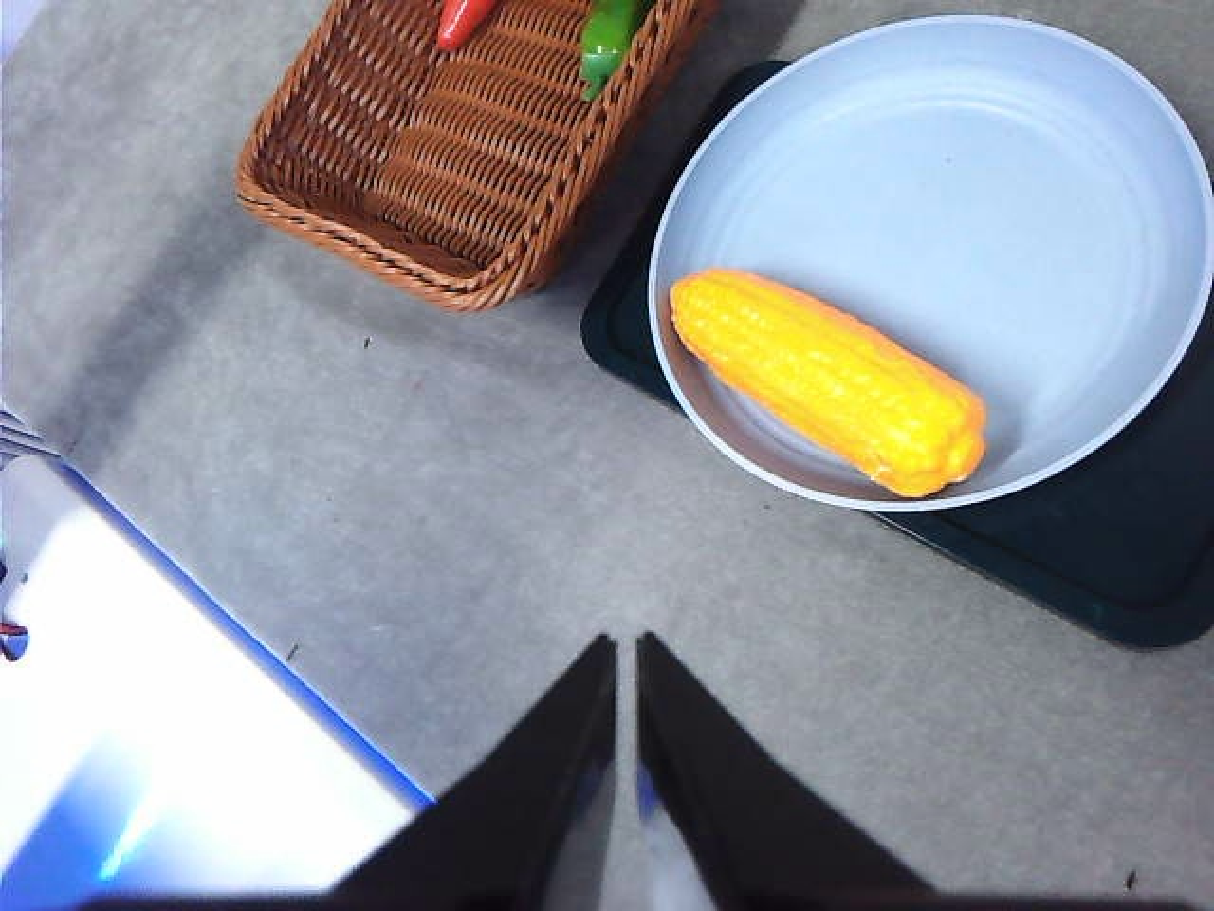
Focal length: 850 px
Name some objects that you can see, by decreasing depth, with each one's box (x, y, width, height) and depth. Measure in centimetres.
- brown wicker basket: [235, 0, 482, 311], 44.7 cm
- light blue plate: [651, 15, 563, 496], 33.5 cm
- black tray: [582, 61, 632, 586], 28.8 cm
- yellow corn cob: [671, 270, 313, 227], 28.4 cm

